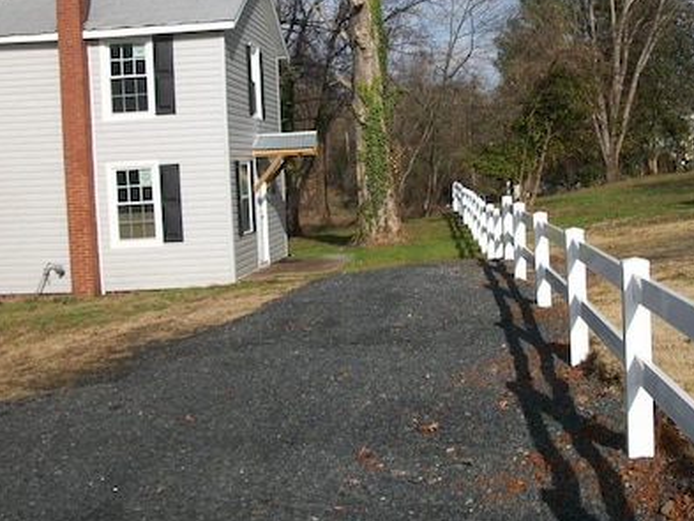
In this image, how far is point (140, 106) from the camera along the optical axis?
1833 cm

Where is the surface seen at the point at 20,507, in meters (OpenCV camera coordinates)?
(-1.83, 1.39, 5.15)

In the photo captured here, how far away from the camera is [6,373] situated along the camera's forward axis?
9.88 metres

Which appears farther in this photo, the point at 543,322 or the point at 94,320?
the point at 94,320

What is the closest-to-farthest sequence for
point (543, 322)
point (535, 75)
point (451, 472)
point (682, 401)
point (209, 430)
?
1. point (682, 401)
2. point (451, 472)
3. point (209, 430)
4. point (543, 322)
5. point (535, 75)

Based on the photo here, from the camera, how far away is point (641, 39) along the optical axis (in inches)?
1757

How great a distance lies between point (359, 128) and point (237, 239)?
17.6 feet

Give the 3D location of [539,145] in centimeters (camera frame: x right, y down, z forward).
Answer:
(750, -447, 3320)

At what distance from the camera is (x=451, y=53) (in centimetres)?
4502

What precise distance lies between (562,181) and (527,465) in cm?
4605

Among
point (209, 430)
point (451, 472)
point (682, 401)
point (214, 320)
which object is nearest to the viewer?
point (682, 401)

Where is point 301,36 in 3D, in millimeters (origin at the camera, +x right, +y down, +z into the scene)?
(-1836, -9028, 34821)

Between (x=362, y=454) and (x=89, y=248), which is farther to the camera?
(x=89, y=248)

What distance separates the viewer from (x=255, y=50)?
20.9m

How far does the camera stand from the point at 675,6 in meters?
42.9

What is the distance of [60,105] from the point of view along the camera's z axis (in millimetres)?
18299

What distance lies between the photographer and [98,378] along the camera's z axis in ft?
28.3

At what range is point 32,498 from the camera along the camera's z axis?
17.3 feet

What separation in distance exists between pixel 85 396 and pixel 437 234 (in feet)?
57.3

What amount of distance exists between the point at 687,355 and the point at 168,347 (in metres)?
5.67

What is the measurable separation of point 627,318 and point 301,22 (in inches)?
1216

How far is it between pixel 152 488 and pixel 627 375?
2.78 meters

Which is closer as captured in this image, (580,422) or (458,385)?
(580,422)
